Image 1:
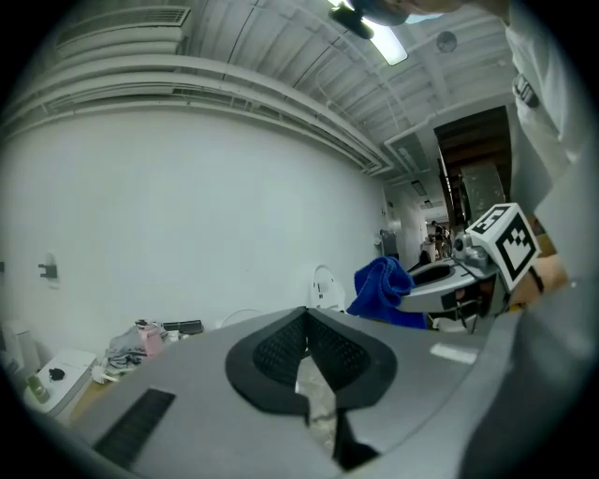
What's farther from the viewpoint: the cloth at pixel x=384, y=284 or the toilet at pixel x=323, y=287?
The farther one is the toilet.
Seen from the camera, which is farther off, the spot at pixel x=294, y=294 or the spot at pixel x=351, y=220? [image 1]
The spot at pixel x=351, y=220 is the more distant one.
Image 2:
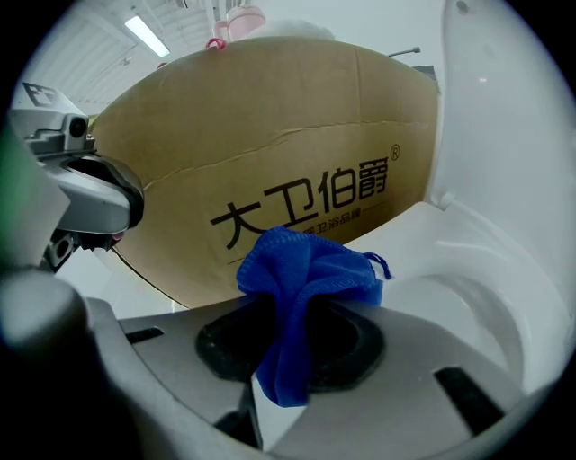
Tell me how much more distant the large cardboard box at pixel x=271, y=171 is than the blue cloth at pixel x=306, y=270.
That's about 0.08 m.
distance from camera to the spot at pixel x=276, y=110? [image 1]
Depth: 1.24 m.
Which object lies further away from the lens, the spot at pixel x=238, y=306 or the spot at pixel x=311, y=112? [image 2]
I'd go with the spot at pixel x=311, y=112.
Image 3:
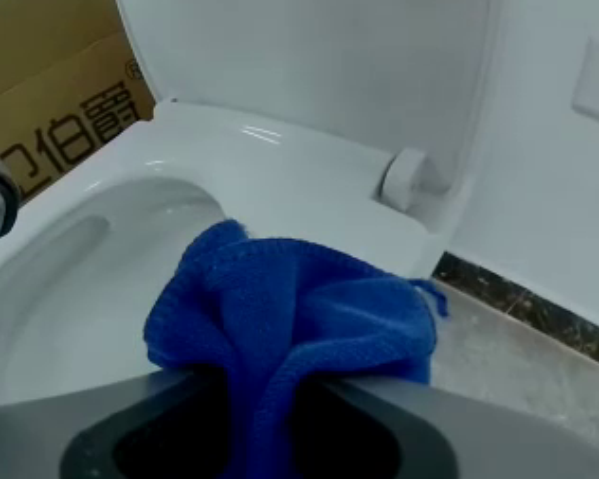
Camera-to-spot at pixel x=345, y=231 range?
Maybe 0.16 m.
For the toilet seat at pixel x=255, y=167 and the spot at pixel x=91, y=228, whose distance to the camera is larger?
The spot at pixel x=91, y=228 is the more distant one.
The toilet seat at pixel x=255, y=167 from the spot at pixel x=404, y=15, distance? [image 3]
Roughly 0.14 m in a straight line.
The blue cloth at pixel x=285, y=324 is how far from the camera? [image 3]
I'd estimate 0.11 m.
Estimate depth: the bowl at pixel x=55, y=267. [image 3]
It's about 0.27 m away.
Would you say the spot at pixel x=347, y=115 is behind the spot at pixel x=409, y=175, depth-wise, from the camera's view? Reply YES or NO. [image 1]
NO
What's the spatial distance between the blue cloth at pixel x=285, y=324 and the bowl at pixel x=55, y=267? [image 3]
I'd say 0.33 m.
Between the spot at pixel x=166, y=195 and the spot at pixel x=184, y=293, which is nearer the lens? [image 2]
The spot at pixel x=166, y=195 is closer.
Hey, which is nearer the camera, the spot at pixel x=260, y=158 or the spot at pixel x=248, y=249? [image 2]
The spot at pixel x=260, y=158 is closer to the camera.
